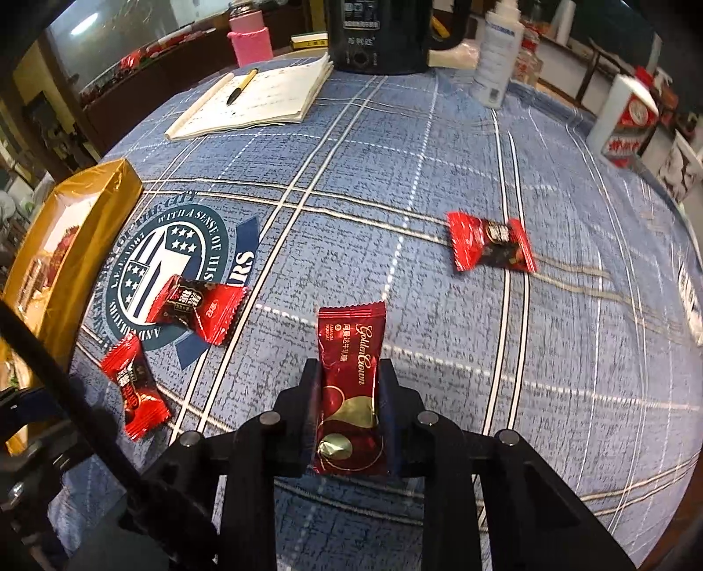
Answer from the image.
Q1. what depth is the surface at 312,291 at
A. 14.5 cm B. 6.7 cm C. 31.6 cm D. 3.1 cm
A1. A. 14.5 cm

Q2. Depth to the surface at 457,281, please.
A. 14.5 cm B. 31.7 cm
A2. A. 14.5 cm

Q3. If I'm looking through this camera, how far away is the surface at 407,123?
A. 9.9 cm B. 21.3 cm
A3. B. 21.3 cm

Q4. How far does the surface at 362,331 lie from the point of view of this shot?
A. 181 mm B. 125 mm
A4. B. 125 mm

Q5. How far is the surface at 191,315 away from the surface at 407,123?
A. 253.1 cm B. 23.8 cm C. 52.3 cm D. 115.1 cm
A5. B. 23.8 cm

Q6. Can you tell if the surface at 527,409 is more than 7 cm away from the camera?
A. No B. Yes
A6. B. Yes

